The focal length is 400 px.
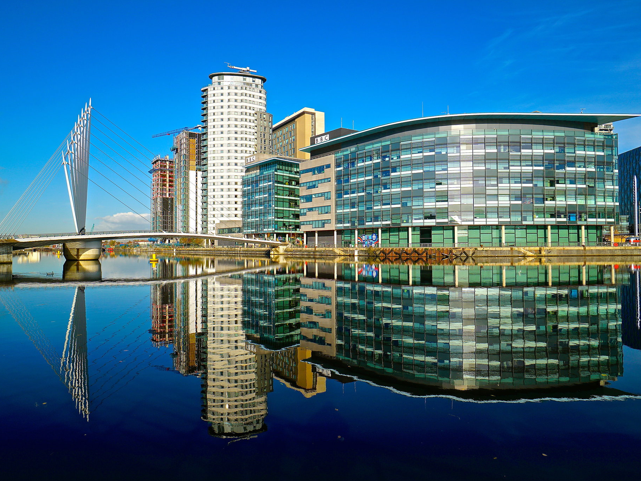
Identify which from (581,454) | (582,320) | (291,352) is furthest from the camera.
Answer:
(582,320)

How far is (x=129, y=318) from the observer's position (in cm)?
1712

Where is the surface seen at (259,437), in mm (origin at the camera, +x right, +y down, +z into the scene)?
(-968, 3101, 6319)

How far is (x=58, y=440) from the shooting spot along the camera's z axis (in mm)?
5988

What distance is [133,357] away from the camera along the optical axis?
10.9 metres

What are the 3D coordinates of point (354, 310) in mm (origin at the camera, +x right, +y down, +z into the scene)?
(1543, 3197, 18319)

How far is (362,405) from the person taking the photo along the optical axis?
753cm

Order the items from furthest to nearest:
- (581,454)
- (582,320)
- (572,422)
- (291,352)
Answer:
(582,320) → (291,352) → (572,422) → (581,454)

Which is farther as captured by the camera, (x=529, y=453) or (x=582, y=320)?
(x=582, y=320)

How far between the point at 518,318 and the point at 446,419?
417 inches

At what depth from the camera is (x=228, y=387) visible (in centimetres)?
835

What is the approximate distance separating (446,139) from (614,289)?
2262 inches

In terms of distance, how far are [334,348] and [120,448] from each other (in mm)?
7078

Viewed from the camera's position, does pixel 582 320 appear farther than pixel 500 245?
No

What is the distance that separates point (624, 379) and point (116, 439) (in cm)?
1023

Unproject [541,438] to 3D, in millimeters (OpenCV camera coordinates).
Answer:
(3316, 2970, 6112)

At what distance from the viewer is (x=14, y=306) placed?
21037mm

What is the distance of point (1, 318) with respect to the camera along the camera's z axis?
17.2 meters

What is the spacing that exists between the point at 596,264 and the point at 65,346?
5893cm

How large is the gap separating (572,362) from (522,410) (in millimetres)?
3985

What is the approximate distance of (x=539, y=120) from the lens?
76.6 meters

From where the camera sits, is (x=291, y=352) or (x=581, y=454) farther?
(x=291, y=352)

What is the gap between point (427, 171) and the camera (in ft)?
258
